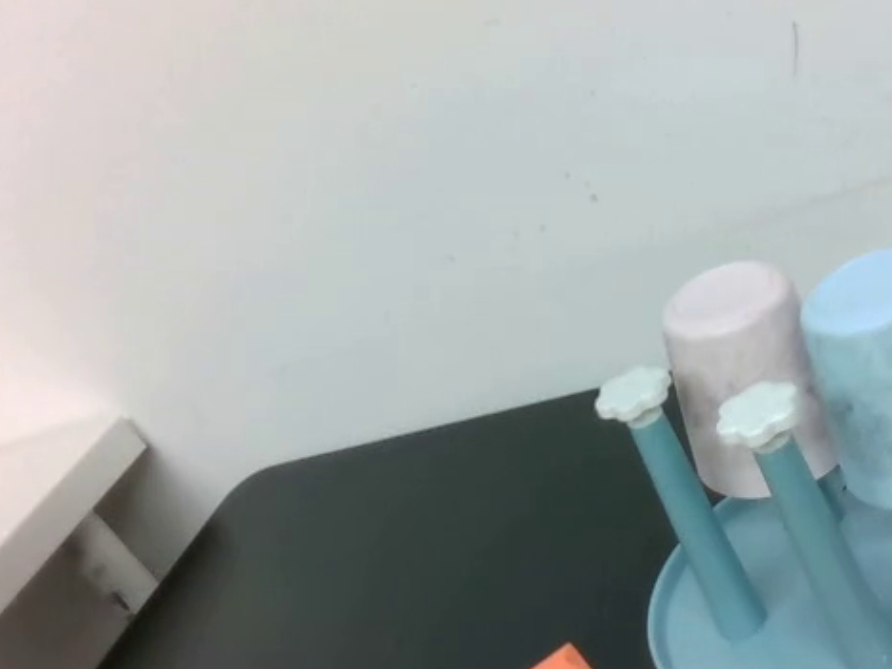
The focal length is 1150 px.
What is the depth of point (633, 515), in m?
0.577
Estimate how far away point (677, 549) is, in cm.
49.5
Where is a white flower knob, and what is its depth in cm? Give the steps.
Location: (765, 412)
Endpoints: (721, 437), (797, 393)
Span in pixels = sqrt((797 - 721)^2 + (437 - 393)^2) = 88 px
Physical span: about 2.7 cm
Distance from the camera = focal length * physical span / span in pixels = 1150 * 2.7 / 88 = 35.3 cm
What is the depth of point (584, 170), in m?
0.623
